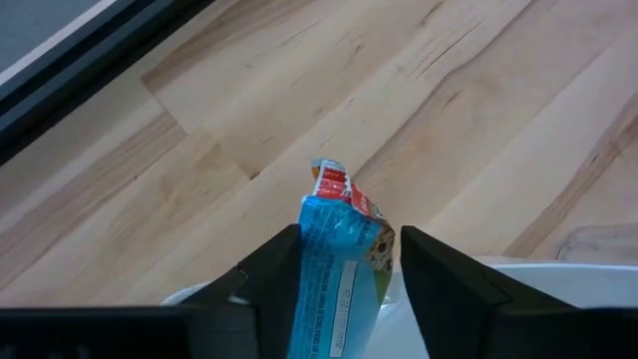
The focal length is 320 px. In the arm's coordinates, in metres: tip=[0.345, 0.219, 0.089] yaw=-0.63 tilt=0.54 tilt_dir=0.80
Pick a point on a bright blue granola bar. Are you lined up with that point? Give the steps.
Bright blue granola bar: at (339, 261)
Going straight down, the gripper lands at: (351, 238)
Error right in the picture ≈ -0.005 m
Error up in the picture ≈ -0.007 m
Picture right, in the arm's axes = (cos(yaw), sin(yaw)) = (cos(-0.63), sin(-0.63)) = (0.808, -0.589)
Picture up, in the arm's axes = (-sin(yaw), cos(yaw)) = (0.589, 0.808)
Move = error right * picture right + error up * picture up = -0.005 * (0.808, -0.589) + (-0.007) * (0.589, 0.808) = (-0.008, -0.003) m
Goal = tip + move = (0.345, 0.219) + (-0.008, -0.003) = (0.337, 0.216) m
Distance to move = sqrt((-0.008)^2 + (-0.003)^2) = 0.009 m
Lined up (within 0.02 m)? 0.009 < 0.02, so yes
